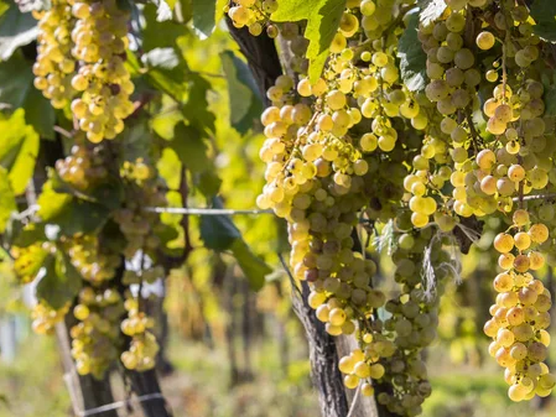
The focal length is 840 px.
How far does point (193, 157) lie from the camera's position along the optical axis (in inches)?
80.6

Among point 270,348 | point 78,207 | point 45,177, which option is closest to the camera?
point 78,207

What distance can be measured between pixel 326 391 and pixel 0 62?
1.27m

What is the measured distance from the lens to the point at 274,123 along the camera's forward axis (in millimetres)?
1097

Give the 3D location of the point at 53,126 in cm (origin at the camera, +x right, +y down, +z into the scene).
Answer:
(-52, -19, 193)

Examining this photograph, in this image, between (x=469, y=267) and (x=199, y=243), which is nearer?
(x=199, y=243)

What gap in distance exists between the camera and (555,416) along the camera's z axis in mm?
7077

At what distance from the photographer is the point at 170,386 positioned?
475 inches

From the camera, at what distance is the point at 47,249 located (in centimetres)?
198

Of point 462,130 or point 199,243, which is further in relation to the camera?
point 199,243

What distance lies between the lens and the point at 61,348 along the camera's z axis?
2.33 m

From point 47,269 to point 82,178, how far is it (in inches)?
9.9

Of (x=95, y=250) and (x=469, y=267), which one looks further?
(x=469, y=267)

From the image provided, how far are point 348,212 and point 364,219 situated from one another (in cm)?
16

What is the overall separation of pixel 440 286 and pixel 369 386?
0.20 meters

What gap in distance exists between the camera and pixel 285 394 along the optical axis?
381 inches

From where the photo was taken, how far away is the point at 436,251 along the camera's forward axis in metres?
1.23

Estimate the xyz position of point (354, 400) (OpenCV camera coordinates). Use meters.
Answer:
(0.11, 0.28, 1.21)

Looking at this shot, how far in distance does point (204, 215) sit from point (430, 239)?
0.88 meters

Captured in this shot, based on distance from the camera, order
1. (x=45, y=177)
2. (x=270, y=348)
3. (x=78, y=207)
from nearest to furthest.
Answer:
(x=78, y=207) < (x=45, y=177) < (x=270, y=348)

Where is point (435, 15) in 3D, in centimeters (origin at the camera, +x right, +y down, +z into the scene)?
(17, -20, 88)

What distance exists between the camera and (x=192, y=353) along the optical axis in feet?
58.5

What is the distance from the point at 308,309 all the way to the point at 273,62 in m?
0.42
